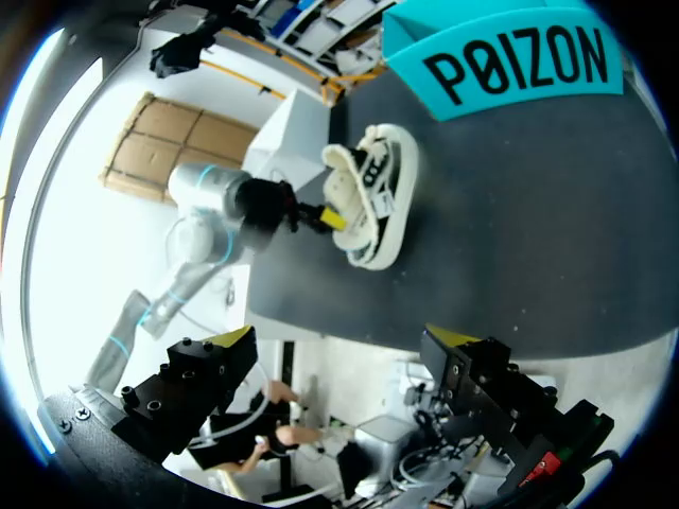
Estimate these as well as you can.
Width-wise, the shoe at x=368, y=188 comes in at 138 millimeters.
